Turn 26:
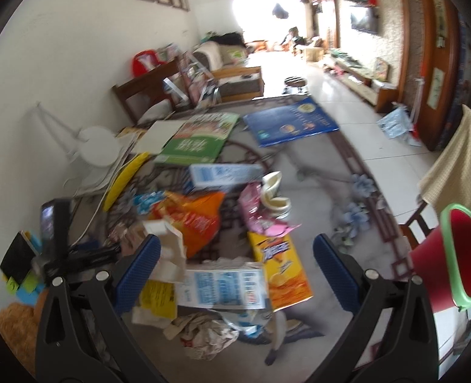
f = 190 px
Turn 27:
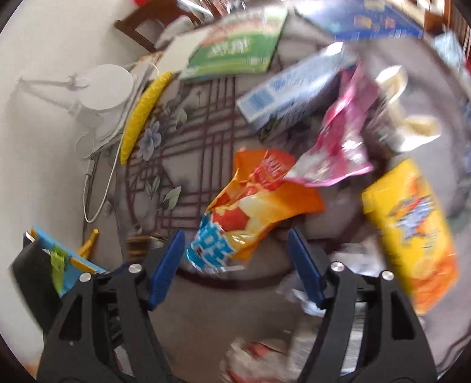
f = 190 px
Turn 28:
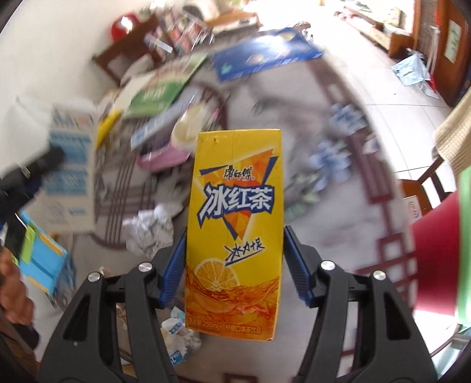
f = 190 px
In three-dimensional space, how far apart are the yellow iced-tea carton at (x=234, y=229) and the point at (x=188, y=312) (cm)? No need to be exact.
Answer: Roughly 6 cm.
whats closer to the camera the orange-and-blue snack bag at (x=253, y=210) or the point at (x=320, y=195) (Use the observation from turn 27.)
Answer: The orange-and-blue snack bag at (x=253, y=210).
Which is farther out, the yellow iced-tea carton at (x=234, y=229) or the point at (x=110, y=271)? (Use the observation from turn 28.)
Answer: The point at (x=110, y=271).
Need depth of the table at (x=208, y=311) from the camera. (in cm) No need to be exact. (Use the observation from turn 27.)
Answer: Roughly 19 cm.
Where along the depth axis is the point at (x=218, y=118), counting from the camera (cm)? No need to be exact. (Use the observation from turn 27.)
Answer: Roughly 25 cm.
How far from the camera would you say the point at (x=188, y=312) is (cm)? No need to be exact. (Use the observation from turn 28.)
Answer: Roughly 9 cm.
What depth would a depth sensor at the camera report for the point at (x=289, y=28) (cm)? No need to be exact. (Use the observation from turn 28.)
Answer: Roughly 39 cm.
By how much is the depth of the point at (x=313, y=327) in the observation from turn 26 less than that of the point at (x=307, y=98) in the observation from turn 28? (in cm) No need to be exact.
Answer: 7 cm.
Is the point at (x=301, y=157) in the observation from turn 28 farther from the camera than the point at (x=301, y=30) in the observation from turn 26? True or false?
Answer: False.
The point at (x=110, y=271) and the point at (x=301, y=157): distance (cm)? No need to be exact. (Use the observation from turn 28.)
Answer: Roughly 36 cm.
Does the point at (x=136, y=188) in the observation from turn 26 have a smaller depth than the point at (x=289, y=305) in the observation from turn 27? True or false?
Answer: False.
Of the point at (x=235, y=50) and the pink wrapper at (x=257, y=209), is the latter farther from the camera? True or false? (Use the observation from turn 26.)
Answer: False.
